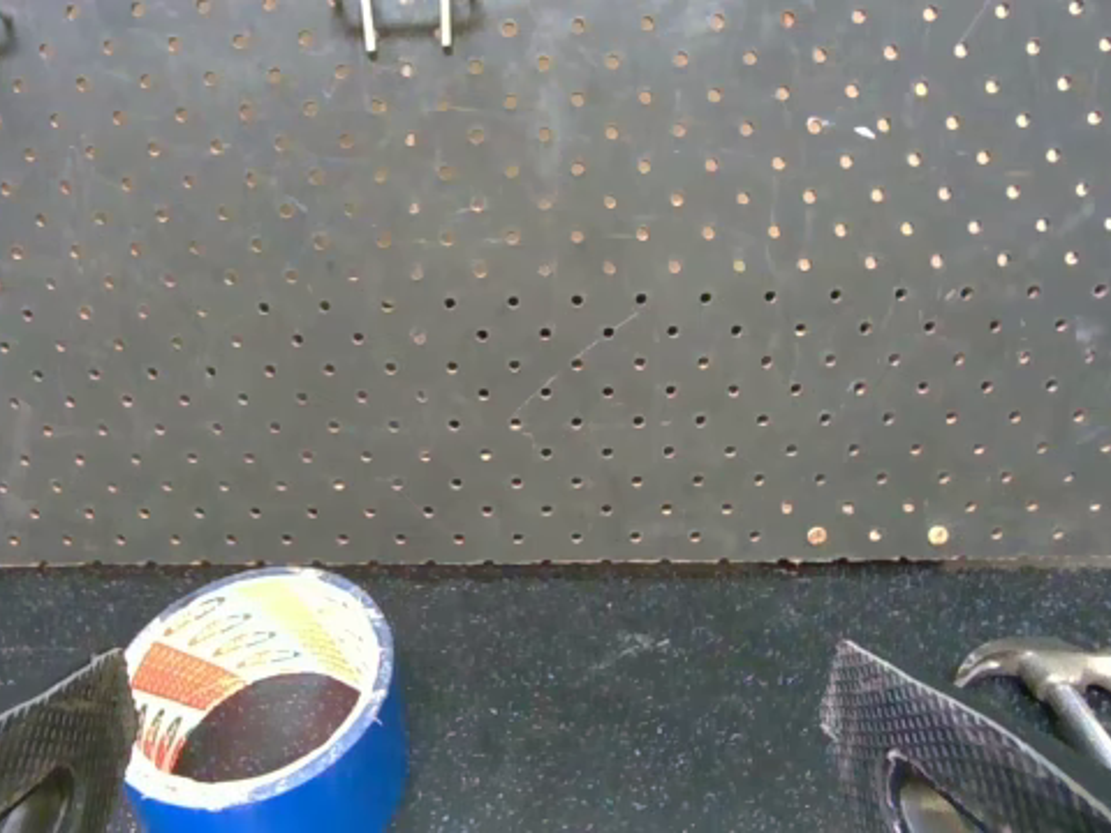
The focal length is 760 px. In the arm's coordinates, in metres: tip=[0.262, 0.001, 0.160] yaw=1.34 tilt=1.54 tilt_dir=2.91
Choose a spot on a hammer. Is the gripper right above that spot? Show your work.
Hammer: at (1056, 669)
Going straight down, the gripper lands: below the picture
Gap right in the picture ≈ 0.194 m
Gap up in the picture ≈ 0.115 m
Picture right, in the arm's axes = (cos(yaw), sin(yaw)) = (cos(1.34), sin(1.34)) = (0.229, 0.973)
Picture up, in the arm's axes = (-sin(yaw), cos(yaw)) = (-0.973, 0.229)
Move = gap right × picture right + gap up × picture up = 0.194 × (0.229, 0.973) + 0.115 × (-0.973, 0.229) = (-0.067, 0.215) m
Goal = tip + move = (0.262, 0.001) + (-0.067, 0.215) = (0.195, 0.216) m
Length of the move = √((-0.067)² + 0.215²) = 0.225 m
Lined up (within 0.02 m)? 0.225 ≥ 0.02, so no
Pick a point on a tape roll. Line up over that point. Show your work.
Tape roll: at (276, 628)
Going straight down, the gripper lands: below the picture
Gap right in the picture ≈ -0.079 m
Gap up in the picture ≈ 0.124 m
Picture right, in the arm's axes = (cos(yaw), sin(yaw)) = (cos(1.34), sin(1.34)) = (0.229, 0.973)
Picture up, in the arm's axes = (-sin(yaw), cos(yaw)) = (-0.973, 0.229)
Move = gap right × picture right + gap up × picture up = -0.079 × (0.229, 0.973) + 0.124 × (-0.973, 0.229) = (-0.139, -0.048) m
Goal = tip + move = (0.262, 0.001) + (-0.139, -0.048) = (0.123, -0.047) m
Length of the move = √((-0.139)² + (-0.048)²) = 0.147 m
Lined up before moving (within 0.02 m)? 0.147 ≥ 0.02, so no
